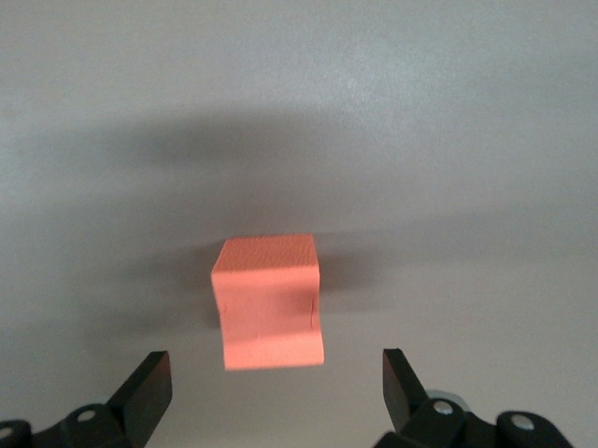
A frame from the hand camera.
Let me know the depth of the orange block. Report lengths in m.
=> I'd estimate 0.21 meters.
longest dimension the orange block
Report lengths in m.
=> Roughly 0.08 meters.
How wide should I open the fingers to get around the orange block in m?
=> 0.06 meters wide.
